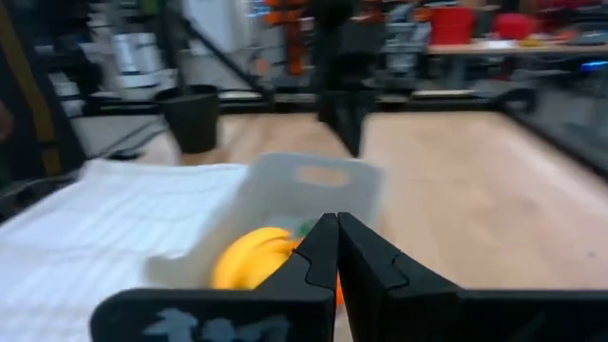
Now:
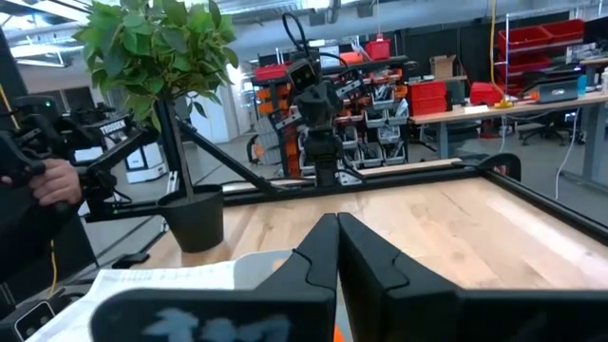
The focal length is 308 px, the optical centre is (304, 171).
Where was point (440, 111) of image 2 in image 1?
[460, 43]
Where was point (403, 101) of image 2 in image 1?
[422, 25]
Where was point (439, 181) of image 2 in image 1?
[450, 111]
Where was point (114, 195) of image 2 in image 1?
[103, 90]
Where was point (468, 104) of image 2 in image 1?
[491, 38]
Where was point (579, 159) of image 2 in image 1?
[588, 112]
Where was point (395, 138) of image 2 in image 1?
[407, 67]
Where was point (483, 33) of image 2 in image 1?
out of view
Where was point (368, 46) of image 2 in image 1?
out of view
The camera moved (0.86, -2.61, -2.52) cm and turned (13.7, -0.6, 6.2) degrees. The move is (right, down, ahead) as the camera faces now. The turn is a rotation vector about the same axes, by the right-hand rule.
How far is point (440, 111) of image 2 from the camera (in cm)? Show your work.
Match in image 1: (460, 43)
Lens distortion: small
Corrected for the turn = (460, 43) rotated by (-13.7, 0.6, -6.2) degrees = (443, 108)
Disparity in x = 443 − 440 = 3 px, too small to triangulate
Depth ≈ 212.4 cm
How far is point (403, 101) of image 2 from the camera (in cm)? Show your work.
Match in image 1: (422, 25)
Lens distortion: small
Corrected for the turn = (422, 25) rotated by (-13.7, 0.6, -6.2) degrees = (404, 96)
Disparity in y = 96 − 101 = -5 px, too small to triangulate
Depth ≈ 202.5 cm
